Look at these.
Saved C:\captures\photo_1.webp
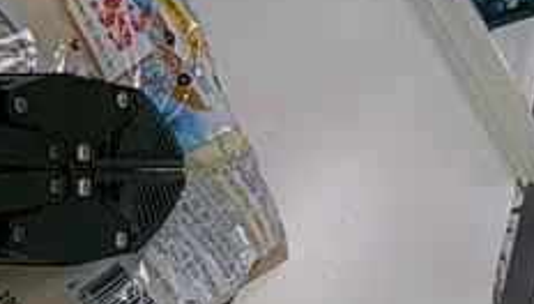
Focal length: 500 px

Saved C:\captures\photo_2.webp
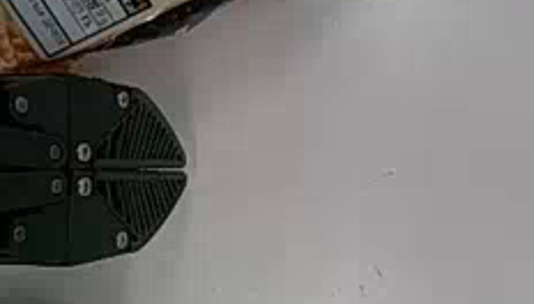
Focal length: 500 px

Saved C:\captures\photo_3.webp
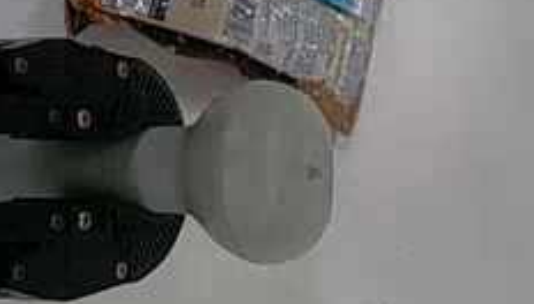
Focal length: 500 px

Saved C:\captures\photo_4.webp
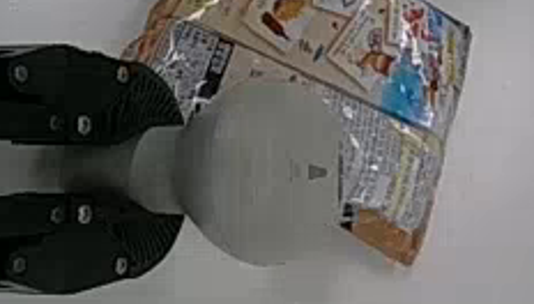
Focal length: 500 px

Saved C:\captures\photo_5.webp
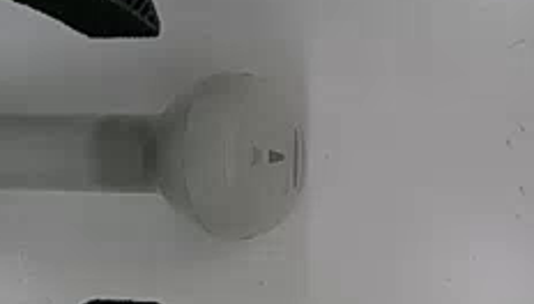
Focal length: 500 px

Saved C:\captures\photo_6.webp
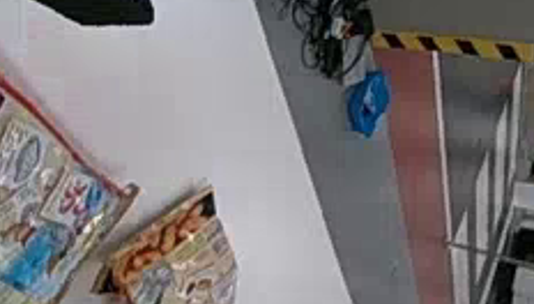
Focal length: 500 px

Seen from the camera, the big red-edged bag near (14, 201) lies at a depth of 0.322 metres.
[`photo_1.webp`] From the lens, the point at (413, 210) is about 0.370 metres away.
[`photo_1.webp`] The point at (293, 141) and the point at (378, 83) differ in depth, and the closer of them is the point at (293, 141).
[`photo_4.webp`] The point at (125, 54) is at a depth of 0.278 metres.
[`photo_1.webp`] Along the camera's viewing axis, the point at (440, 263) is 0.385 metres out.
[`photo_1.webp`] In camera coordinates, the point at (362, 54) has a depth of 0.359 metres.
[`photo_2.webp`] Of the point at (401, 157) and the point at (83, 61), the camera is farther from the point at (401, 157).
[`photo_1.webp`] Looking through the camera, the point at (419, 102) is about 0.400 metres away.
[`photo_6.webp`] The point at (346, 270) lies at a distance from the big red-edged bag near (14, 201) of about 2.635 metres.
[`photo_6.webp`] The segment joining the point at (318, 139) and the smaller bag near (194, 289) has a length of 1.793 metres.
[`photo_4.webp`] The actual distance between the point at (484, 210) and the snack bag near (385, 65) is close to 0.133 metres.
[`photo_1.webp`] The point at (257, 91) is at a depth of 0.289 metres.
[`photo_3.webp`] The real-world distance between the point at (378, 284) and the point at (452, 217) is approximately 0.090 metres.
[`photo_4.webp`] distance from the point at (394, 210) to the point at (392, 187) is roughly 0.013 metres
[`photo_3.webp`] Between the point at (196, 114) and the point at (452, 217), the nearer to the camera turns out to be the point at (196, 114).
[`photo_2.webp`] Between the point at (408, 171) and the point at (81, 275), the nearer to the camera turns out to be the point at (81, 275).
